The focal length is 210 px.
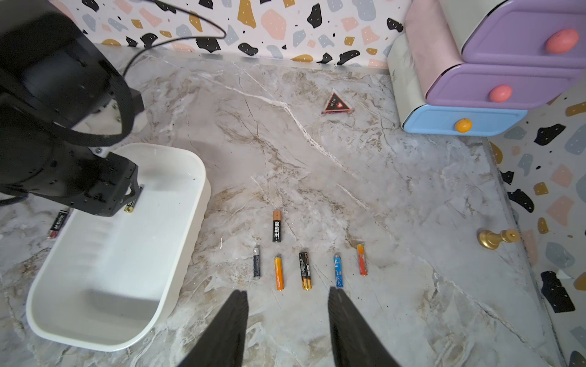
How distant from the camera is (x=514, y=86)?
1.007ft

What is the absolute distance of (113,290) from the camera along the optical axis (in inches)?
11.96

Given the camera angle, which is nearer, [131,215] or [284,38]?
[131,215]

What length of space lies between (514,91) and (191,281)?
561 mm

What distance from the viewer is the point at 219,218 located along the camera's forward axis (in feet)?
1.142

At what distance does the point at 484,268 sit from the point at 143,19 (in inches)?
31.95

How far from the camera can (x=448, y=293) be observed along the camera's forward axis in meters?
0.311

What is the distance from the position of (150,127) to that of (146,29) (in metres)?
0.251

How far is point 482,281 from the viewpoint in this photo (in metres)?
0.319

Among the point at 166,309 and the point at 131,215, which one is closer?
the point at 166,309

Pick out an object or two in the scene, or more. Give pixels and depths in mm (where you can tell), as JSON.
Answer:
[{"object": "black-and-red battery", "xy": [58, 223]}, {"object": "small brass knob", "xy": [496, 237], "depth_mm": 321}]

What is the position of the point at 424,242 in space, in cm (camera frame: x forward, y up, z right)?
(34.0, -9.2, 22.5)

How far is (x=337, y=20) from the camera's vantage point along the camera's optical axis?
44.2cm

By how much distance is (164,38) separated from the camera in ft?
1.643

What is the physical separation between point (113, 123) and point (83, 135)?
2.4 centimetres

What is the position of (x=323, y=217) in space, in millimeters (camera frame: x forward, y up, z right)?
(353, -56, 59)

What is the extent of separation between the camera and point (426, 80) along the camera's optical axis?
33.9 cm
